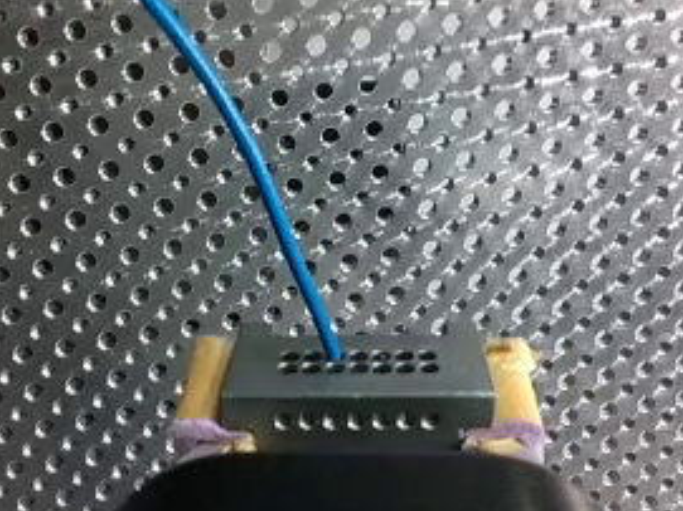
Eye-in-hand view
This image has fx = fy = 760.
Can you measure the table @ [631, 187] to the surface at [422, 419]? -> 27.6 cm
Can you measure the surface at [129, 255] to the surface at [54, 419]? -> 9.2 cm
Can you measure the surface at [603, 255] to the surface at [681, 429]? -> 11.0 cm
